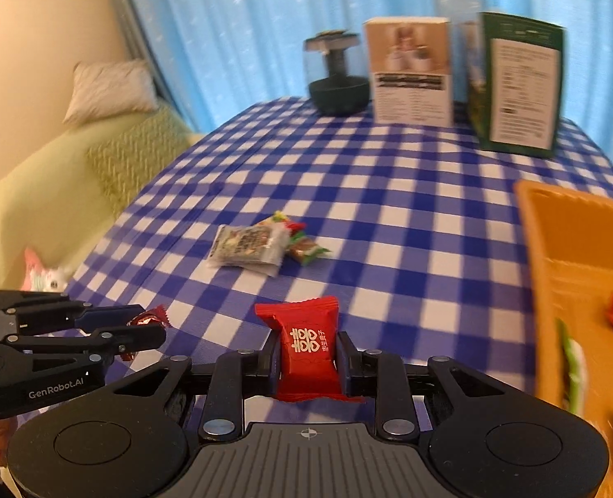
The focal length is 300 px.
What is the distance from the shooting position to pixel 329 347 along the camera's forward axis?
12.8 centimetres

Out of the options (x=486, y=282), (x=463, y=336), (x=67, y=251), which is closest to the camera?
(x=463, y=336)

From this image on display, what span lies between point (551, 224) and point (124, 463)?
0.310 metres

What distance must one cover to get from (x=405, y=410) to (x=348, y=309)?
7.14 inches

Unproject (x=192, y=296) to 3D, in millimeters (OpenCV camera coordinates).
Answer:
(-111, 46, 285)

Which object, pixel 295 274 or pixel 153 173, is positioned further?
pixel 153 173

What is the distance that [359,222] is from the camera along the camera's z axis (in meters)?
0.313

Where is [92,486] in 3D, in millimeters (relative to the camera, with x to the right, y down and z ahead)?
(-37, 40, 30)

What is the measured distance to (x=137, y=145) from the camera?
41.82 inches

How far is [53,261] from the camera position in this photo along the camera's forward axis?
981mm

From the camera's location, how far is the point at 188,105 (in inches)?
50.72

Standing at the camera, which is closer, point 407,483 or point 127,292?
point 407,483

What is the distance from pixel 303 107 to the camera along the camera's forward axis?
63.9 centimetres

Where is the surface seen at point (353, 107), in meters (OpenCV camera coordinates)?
(0.089, -0.269, 0.537)

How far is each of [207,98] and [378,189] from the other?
1178 millimetres

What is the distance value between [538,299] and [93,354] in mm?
252

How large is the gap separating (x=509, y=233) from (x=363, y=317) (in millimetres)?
175

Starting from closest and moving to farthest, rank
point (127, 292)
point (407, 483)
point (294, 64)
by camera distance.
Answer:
point (407, 483)
point (127, 292)
point (294, 64)

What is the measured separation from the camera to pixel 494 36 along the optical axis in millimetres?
261

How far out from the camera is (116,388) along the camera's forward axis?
0.208 feet

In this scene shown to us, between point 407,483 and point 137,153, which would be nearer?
point 407,483

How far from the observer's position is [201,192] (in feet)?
1.413

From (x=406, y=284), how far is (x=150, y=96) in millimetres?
1397
